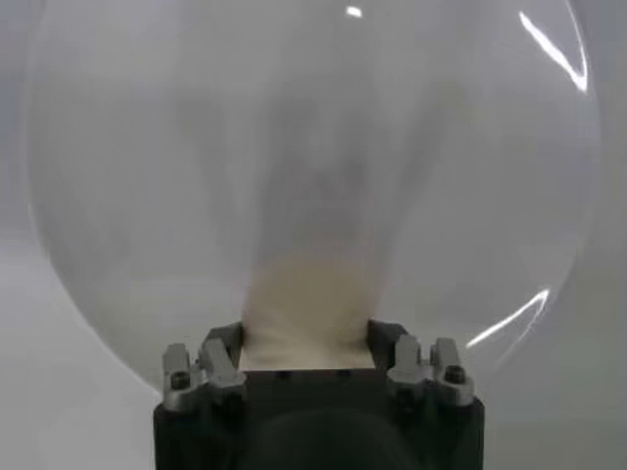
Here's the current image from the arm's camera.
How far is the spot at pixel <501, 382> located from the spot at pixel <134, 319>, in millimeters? approx 241 mm
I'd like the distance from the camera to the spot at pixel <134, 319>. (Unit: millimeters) Looks like 238 mm.
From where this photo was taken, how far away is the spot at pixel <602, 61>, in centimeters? Its depth is about 27.8 cm.
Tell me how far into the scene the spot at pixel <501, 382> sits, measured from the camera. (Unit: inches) Approximately 11.3 in.
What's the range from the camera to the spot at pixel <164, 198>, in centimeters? Around 23.6 cm.
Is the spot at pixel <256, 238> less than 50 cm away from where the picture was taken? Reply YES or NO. YES.
